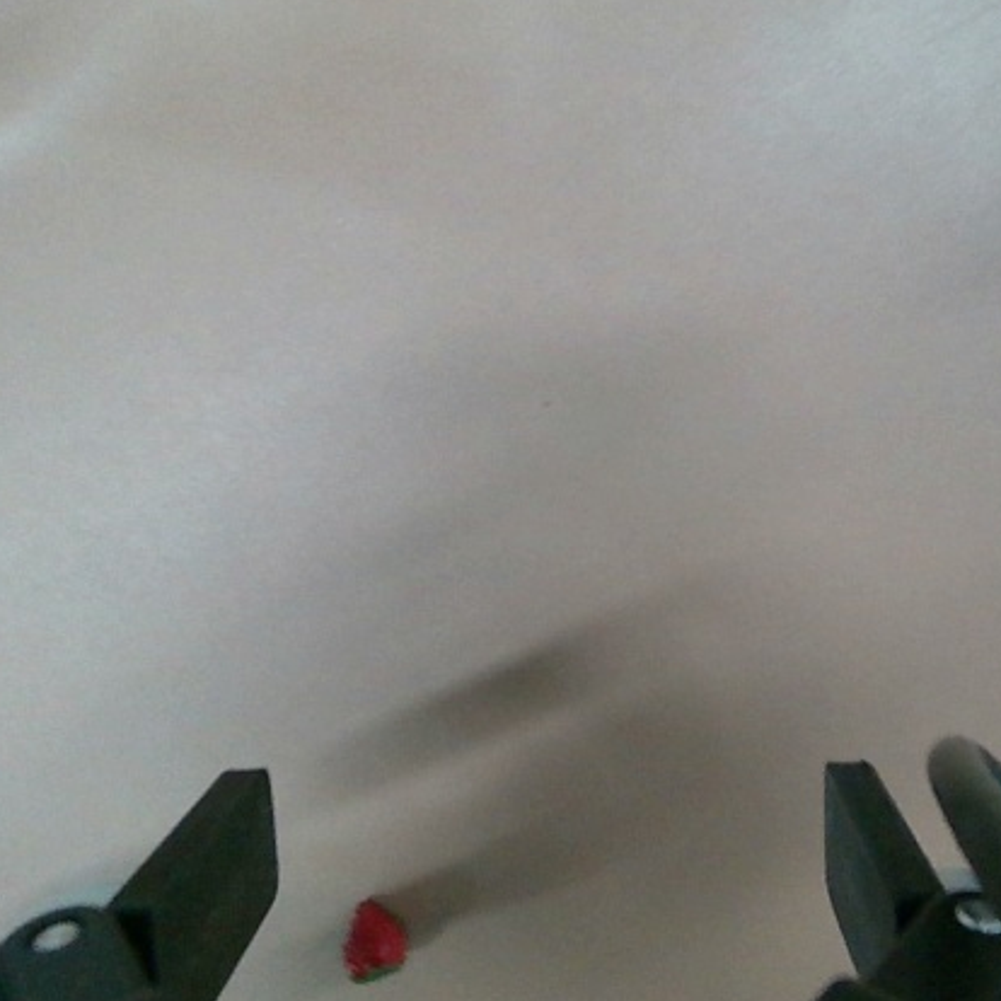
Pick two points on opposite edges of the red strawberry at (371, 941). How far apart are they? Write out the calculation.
True size ≈ 3.1 cm
Endpoints: (346, 941), (407, 941)
Size in pixels = 407 - 346 = 61 px
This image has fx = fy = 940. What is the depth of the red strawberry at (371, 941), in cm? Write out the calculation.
Depth = focal length × true size / size in pixels = 940 × 3.1 / 61 = 47.8 cm
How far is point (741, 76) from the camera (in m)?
0.383
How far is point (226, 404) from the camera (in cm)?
43.8
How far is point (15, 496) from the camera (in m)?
0.457
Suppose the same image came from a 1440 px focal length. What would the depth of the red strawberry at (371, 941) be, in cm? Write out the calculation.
Depth = focal length × true size / size in pixels = 1440 × 3.1 / 61 = 73.2 cm
